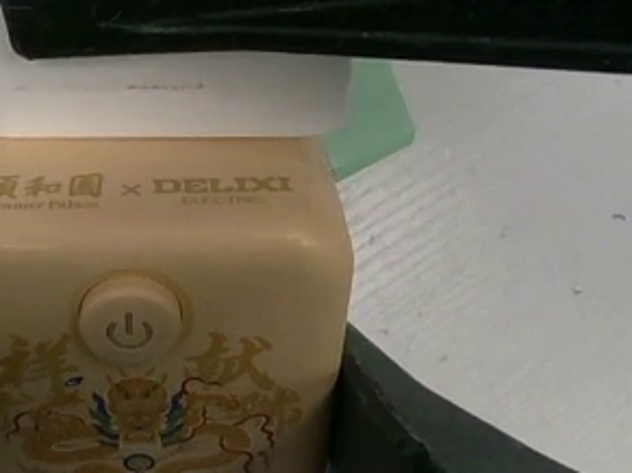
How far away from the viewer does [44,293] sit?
10.1 centimetres

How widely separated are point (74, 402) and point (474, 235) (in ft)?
0.699

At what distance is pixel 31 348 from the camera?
0.105 meters

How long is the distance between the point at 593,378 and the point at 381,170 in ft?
0.366

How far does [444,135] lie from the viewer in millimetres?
298

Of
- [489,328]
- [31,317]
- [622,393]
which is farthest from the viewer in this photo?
[622,393]

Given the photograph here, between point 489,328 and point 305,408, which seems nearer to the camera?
point 305,408

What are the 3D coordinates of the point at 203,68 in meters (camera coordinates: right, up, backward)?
(-0.015, 0.022, -0.109)

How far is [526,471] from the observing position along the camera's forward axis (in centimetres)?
8.6

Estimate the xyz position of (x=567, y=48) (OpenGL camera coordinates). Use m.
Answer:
(0.026, 0.020, -0.091)

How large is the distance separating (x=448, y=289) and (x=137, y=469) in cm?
19.6

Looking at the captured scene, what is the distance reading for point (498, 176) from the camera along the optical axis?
30.7 cm

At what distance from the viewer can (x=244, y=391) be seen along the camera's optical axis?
0.114 meters

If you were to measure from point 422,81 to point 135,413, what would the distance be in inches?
8.12

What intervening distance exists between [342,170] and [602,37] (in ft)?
0.559

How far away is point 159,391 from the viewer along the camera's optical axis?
11.1 centimetres

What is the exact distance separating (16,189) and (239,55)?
0.034 metres

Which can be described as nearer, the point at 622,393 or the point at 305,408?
the point at 305,408

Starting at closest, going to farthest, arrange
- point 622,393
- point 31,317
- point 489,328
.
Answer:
point 31,317 < point 489,328 < point 622,393

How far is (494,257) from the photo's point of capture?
307mm

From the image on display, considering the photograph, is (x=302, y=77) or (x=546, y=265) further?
(x=546, y=265)

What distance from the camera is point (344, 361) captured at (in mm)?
123

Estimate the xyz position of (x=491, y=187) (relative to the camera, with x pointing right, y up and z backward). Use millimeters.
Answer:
(60, 17, -306)
